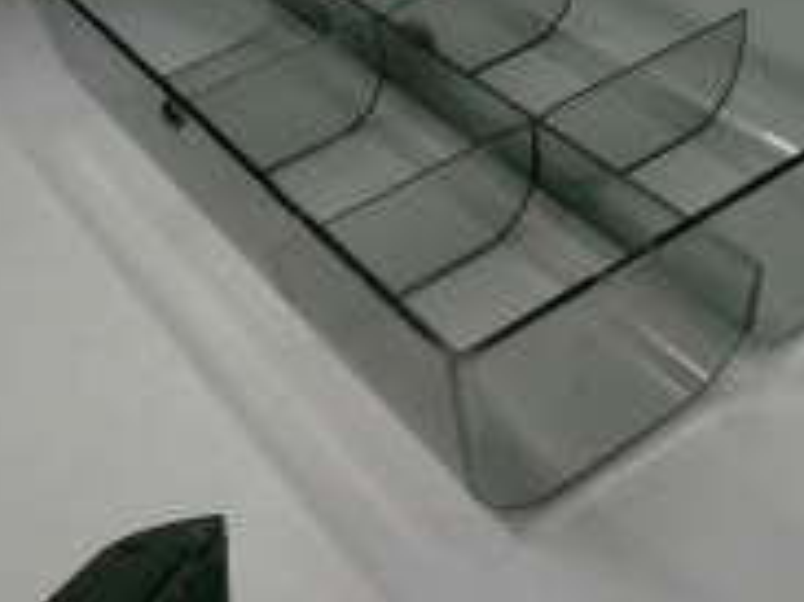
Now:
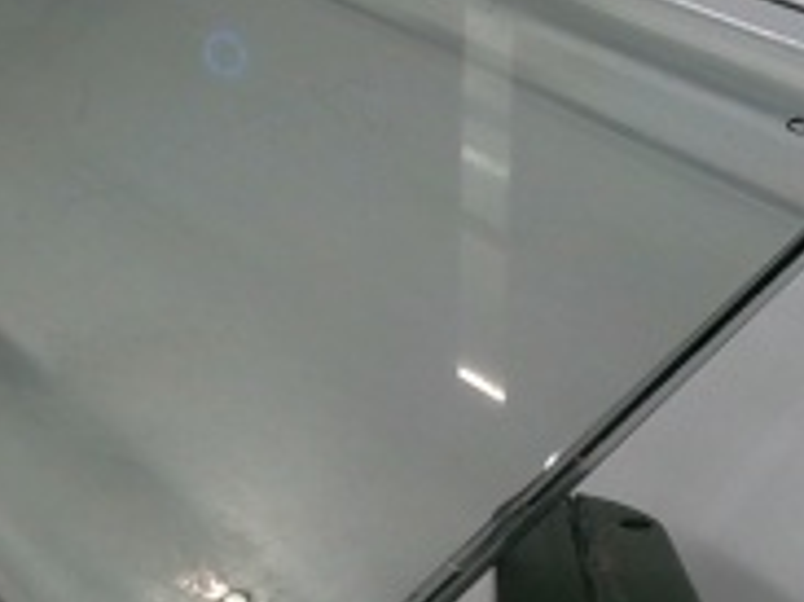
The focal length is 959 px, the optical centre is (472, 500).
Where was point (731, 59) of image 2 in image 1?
out of view
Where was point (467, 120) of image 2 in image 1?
out of view
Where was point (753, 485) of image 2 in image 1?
out of view
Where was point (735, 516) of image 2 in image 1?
out of view
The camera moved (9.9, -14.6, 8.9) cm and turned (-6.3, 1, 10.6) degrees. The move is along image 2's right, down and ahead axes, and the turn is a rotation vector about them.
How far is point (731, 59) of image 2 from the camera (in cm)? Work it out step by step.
In image 1: out of view, so can't triangulate
Estimated depth: about 16.2 cm
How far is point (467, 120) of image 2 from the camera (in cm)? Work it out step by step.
In image 1: out of view, so can't triangulate
Estimated depth: about 16.5 cm
